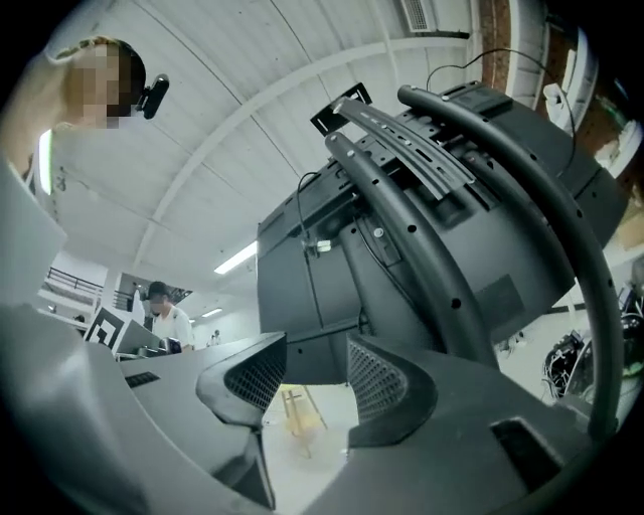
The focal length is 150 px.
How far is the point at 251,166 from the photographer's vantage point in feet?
5.020

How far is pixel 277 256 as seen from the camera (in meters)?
0.533

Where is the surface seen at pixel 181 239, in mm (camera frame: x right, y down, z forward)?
(-2247, -331, 2046)

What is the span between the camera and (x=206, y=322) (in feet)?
14.535

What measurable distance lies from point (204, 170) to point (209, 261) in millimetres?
1965

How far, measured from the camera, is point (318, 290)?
1.235 ft

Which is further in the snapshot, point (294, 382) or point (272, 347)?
point (294, 382)

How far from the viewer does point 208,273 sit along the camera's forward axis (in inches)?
121.61

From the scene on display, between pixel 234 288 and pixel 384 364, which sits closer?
pixel 384 364

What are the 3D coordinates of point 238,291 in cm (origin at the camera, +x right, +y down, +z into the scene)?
(-222.9, 89.7, 405.9)

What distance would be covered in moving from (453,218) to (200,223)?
268.3 cm

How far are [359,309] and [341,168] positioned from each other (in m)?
0.319

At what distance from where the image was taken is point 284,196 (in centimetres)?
204.8

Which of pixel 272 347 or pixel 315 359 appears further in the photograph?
pixel 315 359

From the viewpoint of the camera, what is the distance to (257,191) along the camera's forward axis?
72.78 inches

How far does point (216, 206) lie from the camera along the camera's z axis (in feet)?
5.999

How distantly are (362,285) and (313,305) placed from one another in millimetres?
145

